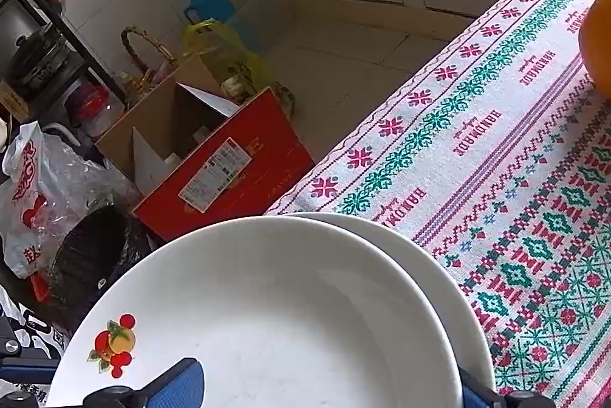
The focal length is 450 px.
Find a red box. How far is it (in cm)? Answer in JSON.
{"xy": [226, 169], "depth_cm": 74.3}
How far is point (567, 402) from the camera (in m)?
0.153
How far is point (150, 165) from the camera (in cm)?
82.3
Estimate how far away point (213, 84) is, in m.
0.943
